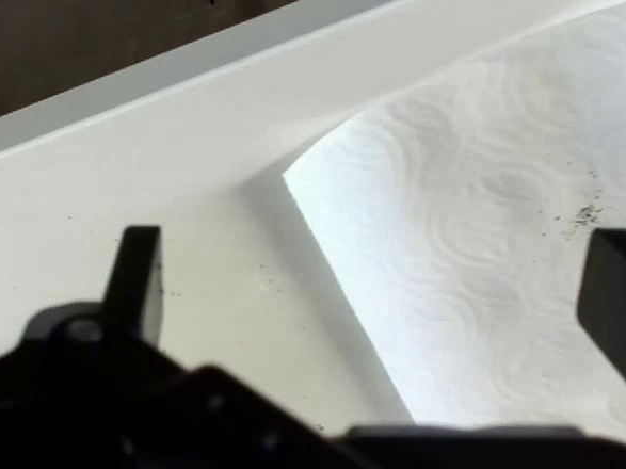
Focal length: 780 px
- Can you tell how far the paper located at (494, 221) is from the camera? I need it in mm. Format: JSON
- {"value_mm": 369}
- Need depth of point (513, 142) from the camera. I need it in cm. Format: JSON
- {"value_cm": 34.7}
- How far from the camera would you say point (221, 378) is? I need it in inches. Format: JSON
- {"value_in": 3.9}
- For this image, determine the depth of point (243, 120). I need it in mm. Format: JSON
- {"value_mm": 322}
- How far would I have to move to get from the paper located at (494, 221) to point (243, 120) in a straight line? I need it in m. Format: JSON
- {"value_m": 0.127}
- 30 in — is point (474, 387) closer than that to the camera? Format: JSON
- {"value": true}
